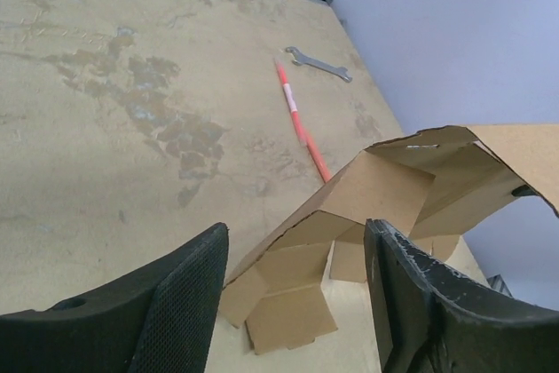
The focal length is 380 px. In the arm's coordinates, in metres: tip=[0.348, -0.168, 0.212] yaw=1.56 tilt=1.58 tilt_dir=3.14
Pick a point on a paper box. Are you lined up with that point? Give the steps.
Paper box: at (429, 181)
Where the gripper would land if lowered straight down: (110, 346)
Gap right in the picture ≈ 0.102 m
Gap up in the picture ≈ 0.076 m
Picture right, in the arm's axes = (cos(yaw), sin(yaw)) = (cos(1.56), sin(1.56)) = (0.011, 1.000)
Picture up, in the arm's axes = (-sin(yaw), cos(yaw)) = (-1.000, 0.011)
Move = gap right × picture right + gap up × picture up = 0.102 × (0.011, 1.000) + 0.076 × (-1.000, 0.011) = (-0.075, 0.103) m
Target = tip + move = (0.348, -0.168) + (-0.075, 0.103) = (0.273, -0.065) m
Length of the move = √((-0.075)² + 0.103²) = 0.127 m
Lined up (within 0.02 m)? 0.127 ≥ 0.02, so no
